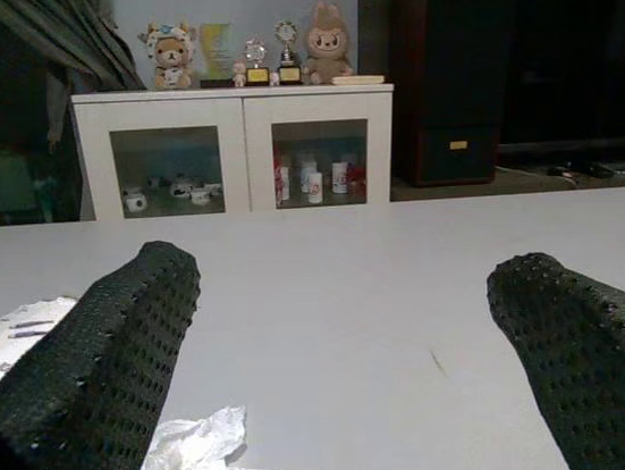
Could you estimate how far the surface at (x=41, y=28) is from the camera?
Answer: 120.1 centimetres
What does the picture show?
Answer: Two dark, dotted gripper fingers are held over a pale tabletop with crumpled white material on it, in front of a white cabinet topped with plush toys and trophies.
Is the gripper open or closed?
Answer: open
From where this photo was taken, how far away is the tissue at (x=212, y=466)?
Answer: 23.5 centimetres
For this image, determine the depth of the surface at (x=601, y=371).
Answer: 7.1 centimetres
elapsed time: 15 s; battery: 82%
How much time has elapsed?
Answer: 15 seconds have elapsed.
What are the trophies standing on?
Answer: the white cabinet
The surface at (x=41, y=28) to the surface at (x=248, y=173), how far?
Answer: 69.4 centimetres
